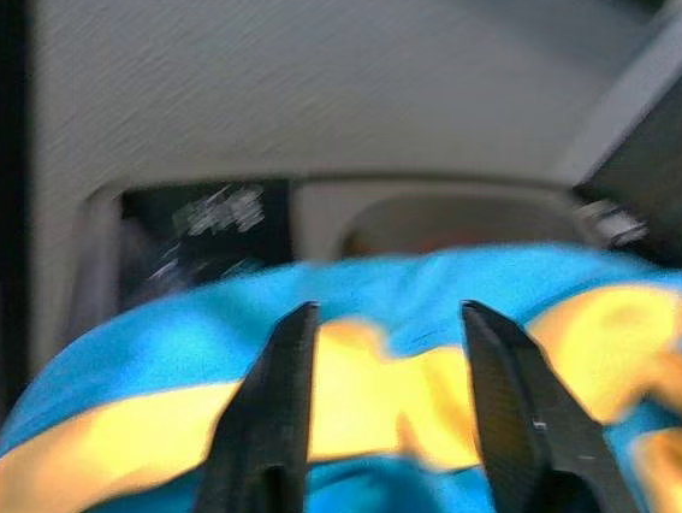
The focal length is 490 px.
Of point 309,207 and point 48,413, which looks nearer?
point 48,413

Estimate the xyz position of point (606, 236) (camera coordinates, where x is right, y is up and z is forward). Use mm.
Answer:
(210, 16, 382)

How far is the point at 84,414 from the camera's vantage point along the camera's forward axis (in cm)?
11.7

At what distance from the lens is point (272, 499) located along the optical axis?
0.070m

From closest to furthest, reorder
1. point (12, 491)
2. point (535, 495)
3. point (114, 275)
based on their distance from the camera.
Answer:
point (535, 495) < point (12, 491) < point (114, 275)

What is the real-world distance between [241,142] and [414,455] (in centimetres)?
41.2

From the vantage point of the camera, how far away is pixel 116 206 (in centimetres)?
25.7

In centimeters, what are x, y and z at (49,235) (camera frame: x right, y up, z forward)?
(-29.2, 2.1, 48.4)

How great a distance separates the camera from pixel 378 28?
45.4cm

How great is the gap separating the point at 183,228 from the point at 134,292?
0.044m

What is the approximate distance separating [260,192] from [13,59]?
259 mm

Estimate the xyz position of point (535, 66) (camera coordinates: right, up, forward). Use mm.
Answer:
(214, 208, 528)

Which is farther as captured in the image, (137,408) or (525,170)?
(525,170)

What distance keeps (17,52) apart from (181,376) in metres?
0.376

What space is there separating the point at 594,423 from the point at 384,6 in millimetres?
449

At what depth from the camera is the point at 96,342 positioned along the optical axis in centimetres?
14.2

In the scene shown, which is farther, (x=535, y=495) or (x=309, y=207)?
(x=309, y=207)

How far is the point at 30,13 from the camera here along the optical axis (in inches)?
14.19

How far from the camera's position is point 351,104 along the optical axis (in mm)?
492

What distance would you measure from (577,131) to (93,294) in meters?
0.592

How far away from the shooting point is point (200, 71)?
0.426 meters

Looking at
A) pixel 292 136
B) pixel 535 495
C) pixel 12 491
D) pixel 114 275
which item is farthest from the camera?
pixel 292 136

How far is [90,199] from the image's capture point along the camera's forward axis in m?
0.262
